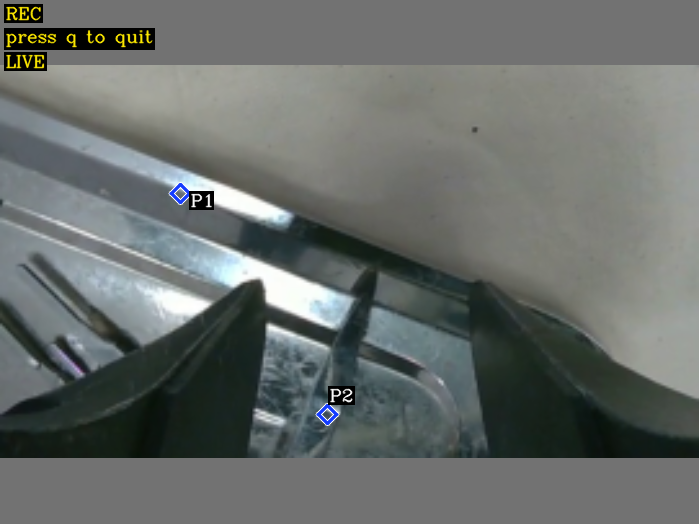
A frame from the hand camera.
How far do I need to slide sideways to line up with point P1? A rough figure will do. Left: 50mm
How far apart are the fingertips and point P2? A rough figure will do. 51mm
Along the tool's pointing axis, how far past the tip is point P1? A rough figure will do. 26mm
